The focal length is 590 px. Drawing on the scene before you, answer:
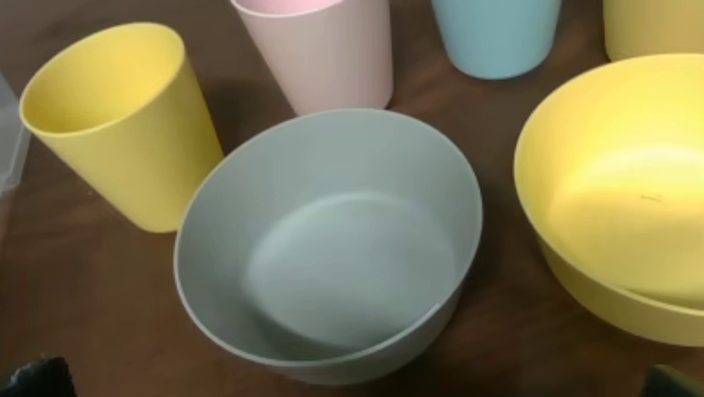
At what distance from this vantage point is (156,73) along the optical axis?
288 millimetres

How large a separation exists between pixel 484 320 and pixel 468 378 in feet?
0.080

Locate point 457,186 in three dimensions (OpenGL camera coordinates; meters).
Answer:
(0.042, 0.005, -0.234)

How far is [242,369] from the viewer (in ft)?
0.788

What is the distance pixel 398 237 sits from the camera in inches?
10.39

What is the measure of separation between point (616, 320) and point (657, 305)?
0.095 feet

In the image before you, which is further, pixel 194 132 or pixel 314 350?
pixel 194 132

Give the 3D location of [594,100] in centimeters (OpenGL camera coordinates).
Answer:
(10.0, 4.1, -24.2)

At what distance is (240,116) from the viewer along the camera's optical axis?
1.137 ft

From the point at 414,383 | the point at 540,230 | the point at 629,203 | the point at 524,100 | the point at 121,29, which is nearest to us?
the point at 540,230

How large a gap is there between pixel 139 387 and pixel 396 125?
0.155 meters

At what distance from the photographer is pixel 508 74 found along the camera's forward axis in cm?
31.2

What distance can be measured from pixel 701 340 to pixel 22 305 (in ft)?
0.966

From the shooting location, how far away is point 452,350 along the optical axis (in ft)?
0.740

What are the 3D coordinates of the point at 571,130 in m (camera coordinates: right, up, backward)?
(0.091, 0.028, -0.244)

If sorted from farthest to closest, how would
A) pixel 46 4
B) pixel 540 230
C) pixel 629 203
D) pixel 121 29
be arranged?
pixel 46 4, pixel 121 29, pixel 629 203, pixel 540 230

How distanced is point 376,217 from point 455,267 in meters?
0.048

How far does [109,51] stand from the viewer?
28.1cm

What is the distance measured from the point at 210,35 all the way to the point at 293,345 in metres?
0.259

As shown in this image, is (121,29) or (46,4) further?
(46,4)

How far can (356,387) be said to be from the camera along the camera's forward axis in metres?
0.224

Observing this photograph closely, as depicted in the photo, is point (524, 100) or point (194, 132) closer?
point (194, 132)

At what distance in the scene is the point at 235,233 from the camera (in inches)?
10.17
